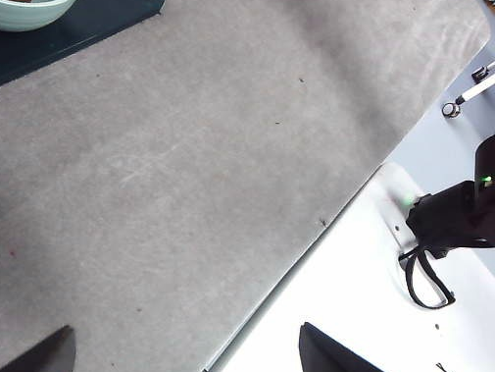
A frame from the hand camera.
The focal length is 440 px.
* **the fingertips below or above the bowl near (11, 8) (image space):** Below
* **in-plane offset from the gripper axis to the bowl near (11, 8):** Left: 11.2 cm, up: 10.2 cm
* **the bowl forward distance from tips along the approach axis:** 20.5 cm
